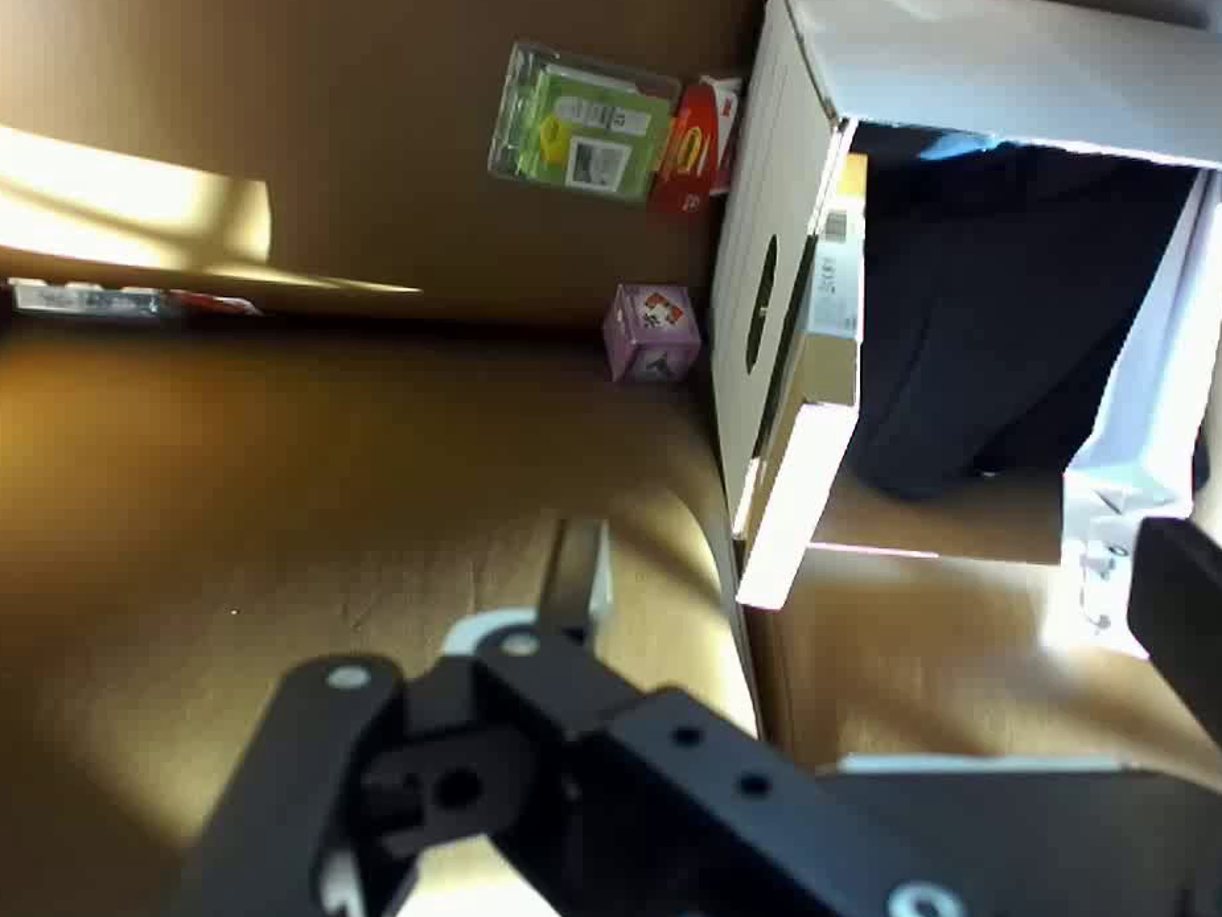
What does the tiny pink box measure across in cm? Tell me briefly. About 8 cm across.
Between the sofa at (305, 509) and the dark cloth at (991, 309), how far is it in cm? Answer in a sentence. It comes to 48 cm.
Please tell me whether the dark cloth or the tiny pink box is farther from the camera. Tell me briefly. The tiny pink box, I'd say.
